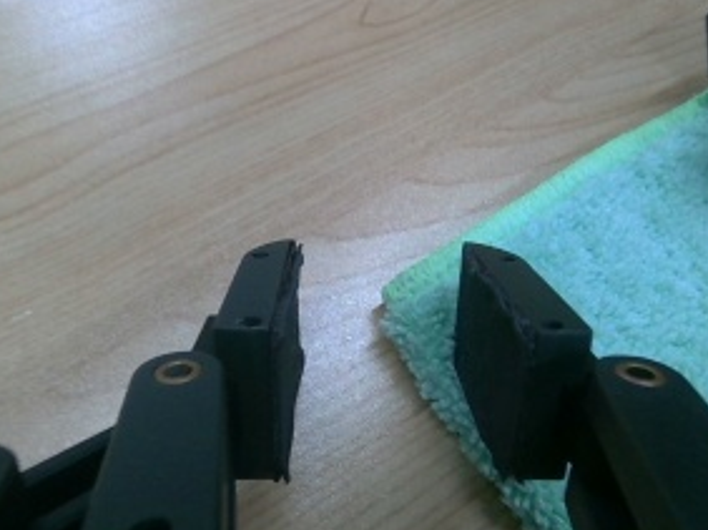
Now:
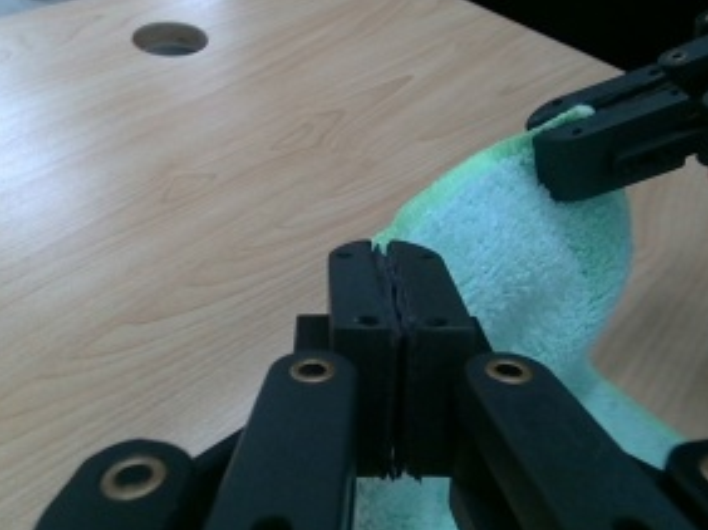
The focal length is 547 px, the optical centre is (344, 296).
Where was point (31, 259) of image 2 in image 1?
[154, 99]
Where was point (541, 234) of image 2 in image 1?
moved
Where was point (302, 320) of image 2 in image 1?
on the gripper
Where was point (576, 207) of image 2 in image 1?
moved
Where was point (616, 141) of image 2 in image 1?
moved
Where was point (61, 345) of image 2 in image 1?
[205, 261]
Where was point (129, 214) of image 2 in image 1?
[306, 41]
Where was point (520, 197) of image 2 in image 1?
moved
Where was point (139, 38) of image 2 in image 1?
out of view
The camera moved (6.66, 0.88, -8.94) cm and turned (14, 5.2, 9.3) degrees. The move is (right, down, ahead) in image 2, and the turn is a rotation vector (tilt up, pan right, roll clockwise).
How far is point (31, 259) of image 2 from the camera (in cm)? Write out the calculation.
Match in image 1: (154, 99)
Lens distortion: small
Without the rotation = (154, 99) rotated by (-14, -5.2, -9.3) degrees = (89, 272)
Disparity in x = 89 - 31 = 58 px
Pixels from centre = 89 - 344 = -255 px
Depth = (focal length · move right - pixels from centre · move ahead) / disparity = (547 · 6.66 - (-255) · (-8.94)) / 58 = (3643.02 - 2279.7) / 58 = 1363.32 / 58 = 23.5 cm
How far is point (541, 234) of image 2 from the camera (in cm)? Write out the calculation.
Match in image 1: it moved, so can't triangulate
Estimated depth ≈ 16.0 cm
